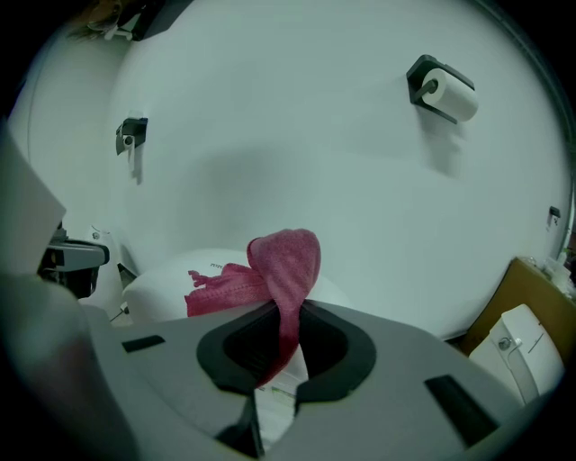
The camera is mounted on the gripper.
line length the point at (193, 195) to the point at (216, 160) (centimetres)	14.9
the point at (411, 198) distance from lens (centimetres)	26.4
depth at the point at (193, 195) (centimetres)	38.9
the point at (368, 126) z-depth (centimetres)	23.8
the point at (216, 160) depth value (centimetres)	33.5
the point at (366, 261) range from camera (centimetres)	33.7
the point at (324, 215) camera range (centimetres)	32.5
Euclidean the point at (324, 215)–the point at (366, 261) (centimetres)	17.4
